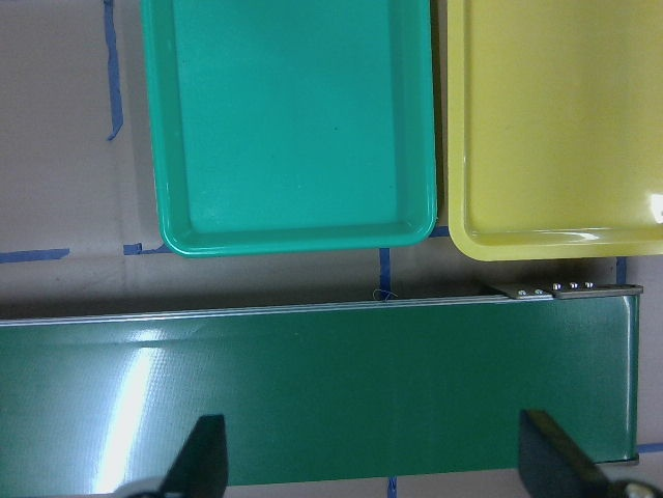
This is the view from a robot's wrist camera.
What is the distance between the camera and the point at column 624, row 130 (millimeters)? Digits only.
462

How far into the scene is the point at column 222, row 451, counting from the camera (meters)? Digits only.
0.142

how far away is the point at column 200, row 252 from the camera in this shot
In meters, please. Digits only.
0.435

